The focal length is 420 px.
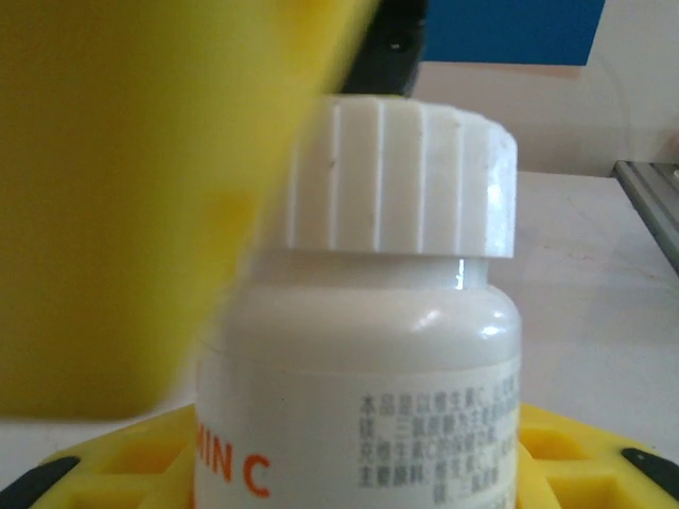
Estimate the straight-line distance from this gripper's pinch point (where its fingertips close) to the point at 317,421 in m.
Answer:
0.055

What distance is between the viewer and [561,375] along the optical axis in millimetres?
300

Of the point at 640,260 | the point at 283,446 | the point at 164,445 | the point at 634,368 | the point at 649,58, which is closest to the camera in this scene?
the point at 283,446

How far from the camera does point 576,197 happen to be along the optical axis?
50.6cm

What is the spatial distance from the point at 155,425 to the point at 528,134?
63.5 centimetres

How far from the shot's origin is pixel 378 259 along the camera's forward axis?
1.83 inches

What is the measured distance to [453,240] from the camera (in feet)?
0.163

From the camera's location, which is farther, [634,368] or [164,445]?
[634,368]

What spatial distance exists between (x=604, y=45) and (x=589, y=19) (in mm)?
37

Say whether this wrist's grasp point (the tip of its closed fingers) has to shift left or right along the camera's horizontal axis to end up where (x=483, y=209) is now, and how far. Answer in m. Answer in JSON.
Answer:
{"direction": "right", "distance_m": 0.016}

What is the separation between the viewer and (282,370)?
0.043 meters

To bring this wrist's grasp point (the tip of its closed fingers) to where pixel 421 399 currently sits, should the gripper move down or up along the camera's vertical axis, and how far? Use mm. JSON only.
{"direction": "up", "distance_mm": 20}

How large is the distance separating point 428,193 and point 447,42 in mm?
589

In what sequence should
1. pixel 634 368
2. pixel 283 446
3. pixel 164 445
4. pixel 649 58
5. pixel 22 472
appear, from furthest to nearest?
pixel 649 58
pixel 634 368
pixel 22 472
pixel 164 445
pixel 283 446

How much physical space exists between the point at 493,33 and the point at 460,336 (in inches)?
23.53

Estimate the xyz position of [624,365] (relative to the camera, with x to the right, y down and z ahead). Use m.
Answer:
(0.211, 0.083, 0.306)

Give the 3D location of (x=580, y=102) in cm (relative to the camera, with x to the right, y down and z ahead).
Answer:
(32.3, -20.4, 55.5)

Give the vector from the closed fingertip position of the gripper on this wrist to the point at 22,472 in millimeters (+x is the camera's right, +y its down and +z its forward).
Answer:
(-198, 100, 163)

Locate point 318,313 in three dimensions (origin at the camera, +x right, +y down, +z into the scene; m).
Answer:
(-0.002, 0.006, 0.044)

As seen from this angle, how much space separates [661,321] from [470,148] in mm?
386

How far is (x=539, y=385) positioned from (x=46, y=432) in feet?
1.116

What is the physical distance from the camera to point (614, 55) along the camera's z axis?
0.517 m

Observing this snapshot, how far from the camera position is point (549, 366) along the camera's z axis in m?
0.307

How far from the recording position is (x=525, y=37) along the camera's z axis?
0.528 metres

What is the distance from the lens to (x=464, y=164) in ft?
0.164

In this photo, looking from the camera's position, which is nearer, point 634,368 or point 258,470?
point 258,470

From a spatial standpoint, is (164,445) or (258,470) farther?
(164,445)
